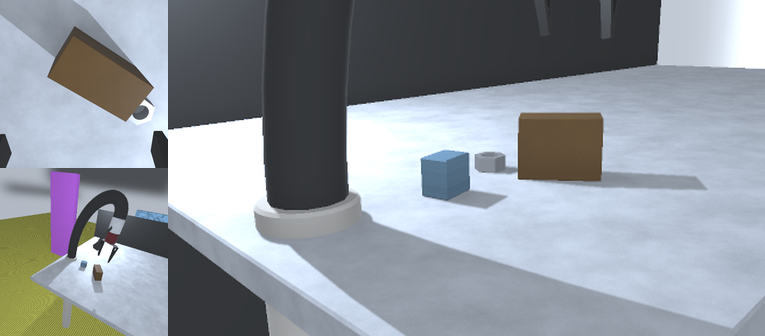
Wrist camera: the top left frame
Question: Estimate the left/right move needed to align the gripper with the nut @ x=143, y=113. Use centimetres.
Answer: 7.4 centimetres right

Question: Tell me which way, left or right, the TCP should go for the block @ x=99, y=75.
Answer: right

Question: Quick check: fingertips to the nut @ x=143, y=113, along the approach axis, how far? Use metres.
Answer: 0.133 metres

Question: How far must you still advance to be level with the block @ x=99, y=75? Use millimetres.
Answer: 83 millimetres

